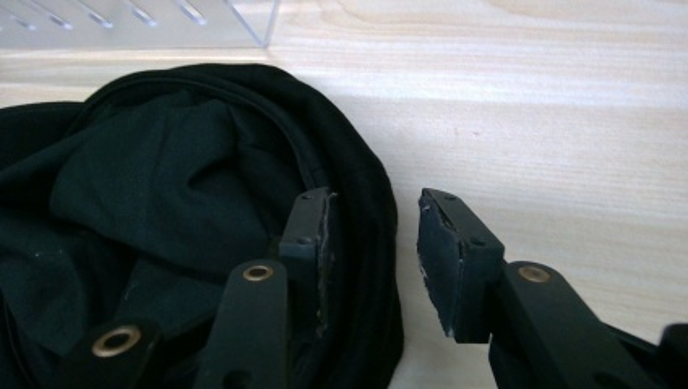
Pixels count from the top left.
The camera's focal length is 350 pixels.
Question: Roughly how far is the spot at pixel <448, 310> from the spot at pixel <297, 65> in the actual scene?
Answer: 18.5 cm

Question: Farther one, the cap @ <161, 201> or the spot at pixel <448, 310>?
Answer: The cap @ <161, 201>

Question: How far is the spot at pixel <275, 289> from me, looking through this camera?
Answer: 6.7 cm

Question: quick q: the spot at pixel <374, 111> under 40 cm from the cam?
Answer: Yes

